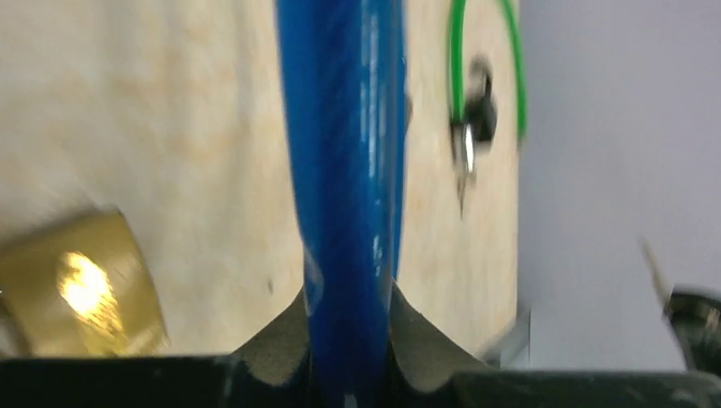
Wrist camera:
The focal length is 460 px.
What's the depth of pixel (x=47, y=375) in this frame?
roughly 3.3 cm
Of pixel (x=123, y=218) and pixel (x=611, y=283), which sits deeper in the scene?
pixel (x=611, y=283)
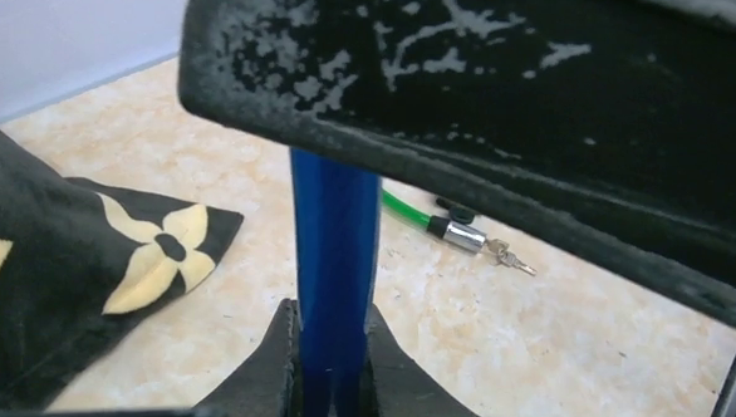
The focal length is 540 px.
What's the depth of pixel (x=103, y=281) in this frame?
roughly 38.3 cm
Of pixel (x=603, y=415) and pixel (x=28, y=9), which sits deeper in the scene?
pixel (x=28, y=9)
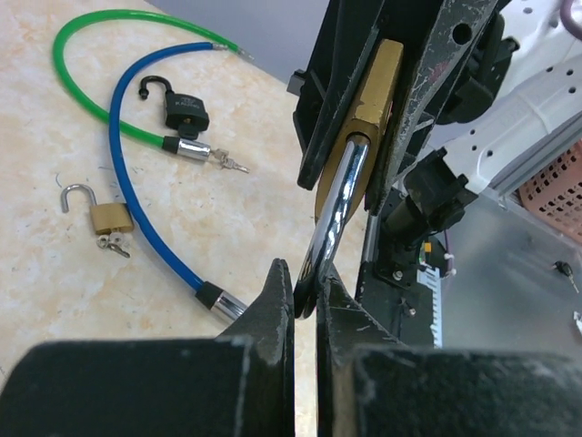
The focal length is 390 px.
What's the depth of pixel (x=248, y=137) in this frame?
roughly 59.7 cm
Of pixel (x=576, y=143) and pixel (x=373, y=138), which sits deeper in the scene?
pixel (x=576, y=143)
